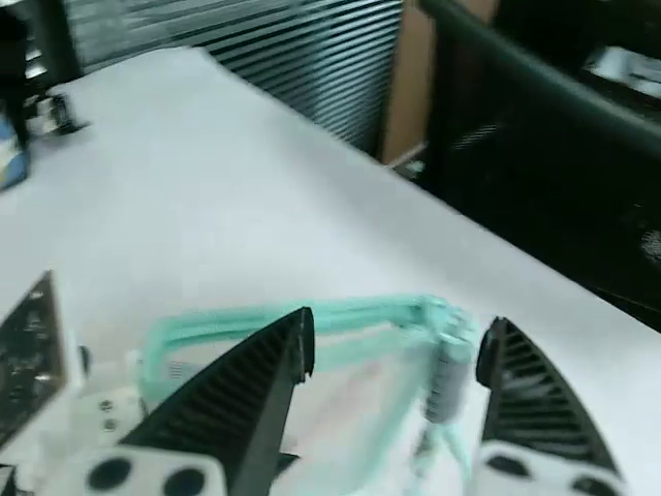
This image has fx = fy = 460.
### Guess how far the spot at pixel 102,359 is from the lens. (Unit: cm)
36.1 centimeters

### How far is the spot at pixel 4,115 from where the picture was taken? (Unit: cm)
44.5 centimeters

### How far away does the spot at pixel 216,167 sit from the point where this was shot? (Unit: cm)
51.3 centimeters

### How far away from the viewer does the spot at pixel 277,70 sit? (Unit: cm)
98.9 centimeters

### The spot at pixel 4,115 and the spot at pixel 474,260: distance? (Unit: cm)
47.9 centimeters

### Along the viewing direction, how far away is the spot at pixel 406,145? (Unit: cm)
142.4 centimeters

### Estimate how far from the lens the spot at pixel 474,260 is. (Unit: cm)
47.1 centimeters

